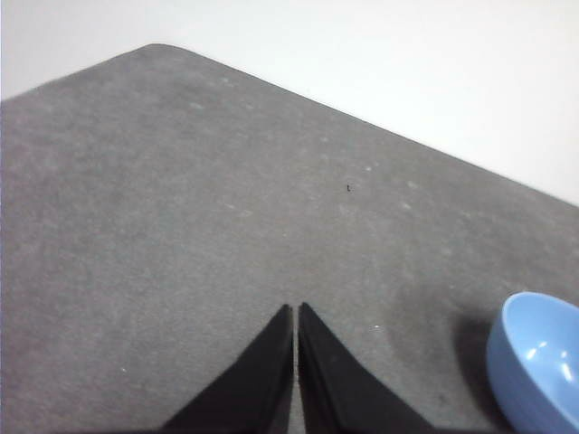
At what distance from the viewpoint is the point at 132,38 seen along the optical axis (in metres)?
0.680

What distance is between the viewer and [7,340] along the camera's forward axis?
203mm

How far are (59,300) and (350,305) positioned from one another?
19.4 centimetres

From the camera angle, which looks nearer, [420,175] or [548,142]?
[420,175]

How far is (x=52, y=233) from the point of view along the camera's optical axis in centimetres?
26.7

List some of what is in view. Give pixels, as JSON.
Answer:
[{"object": "bowl", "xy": [537, 367]}]

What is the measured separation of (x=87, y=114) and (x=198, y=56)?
1.037 ft

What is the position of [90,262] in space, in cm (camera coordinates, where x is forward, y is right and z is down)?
(25.9, -13.0, 2.8)

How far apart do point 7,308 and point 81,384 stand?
61 millimetres

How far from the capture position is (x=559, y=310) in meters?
0.323

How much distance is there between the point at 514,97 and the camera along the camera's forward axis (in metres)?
0.663

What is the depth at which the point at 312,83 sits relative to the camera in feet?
2.250

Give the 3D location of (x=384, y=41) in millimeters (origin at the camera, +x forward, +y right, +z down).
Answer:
(639, 137, -274)

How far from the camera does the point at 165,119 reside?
0.449m

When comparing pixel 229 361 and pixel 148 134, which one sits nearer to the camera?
pixel 229 361

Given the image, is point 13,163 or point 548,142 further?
point 548,142

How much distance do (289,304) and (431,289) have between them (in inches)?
5.88

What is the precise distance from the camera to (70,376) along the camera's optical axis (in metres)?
0.200
